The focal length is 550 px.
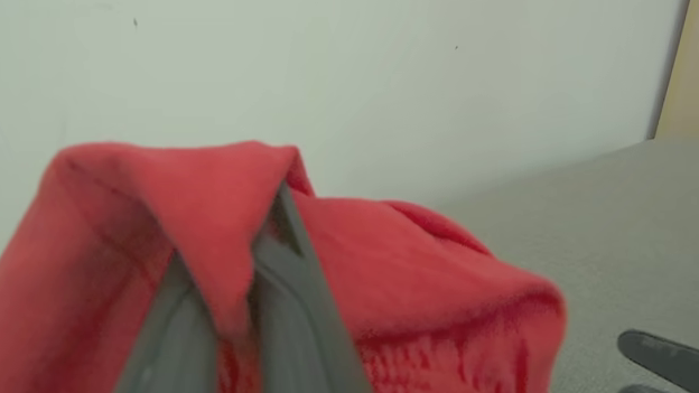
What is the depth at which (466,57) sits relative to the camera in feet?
3.149

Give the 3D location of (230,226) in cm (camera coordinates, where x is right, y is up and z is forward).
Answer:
(-1.9, -0.5, 8.3)

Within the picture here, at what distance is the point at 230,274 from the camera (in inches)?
3.05

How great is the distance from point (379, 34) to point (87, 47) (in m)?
0.433

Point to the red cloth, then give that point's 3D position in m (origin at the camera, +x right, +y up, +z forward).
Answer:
(189, 222), at (-0.024, -0.004, 0.080)

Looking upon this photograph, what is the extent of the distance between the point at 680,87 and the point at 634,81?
96mm

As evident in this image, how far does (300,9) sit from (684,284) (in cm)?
54.1

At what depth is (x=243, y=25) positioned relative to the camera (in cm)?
63.5

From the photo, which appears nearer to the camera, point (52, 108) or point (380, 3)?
point (52, 108)

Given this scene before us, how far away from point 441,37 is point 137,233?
0.868m

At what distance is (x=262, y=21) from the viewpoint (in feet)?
2.138

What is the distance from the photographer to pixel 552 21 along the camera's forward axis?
1.106 metres

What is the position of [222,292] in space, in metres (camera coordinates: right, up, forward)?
(-0.018, -0.014, 0.076)

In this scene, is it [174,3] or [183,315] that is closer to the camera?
[183,315]

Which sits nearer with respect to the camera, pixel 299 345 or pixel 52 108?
pixel 299 345

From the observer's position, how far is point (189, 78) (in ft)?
1.989

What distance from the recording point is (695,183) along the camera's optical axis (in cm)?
99.8

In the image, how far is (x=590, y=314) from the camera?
59.1 centimetres
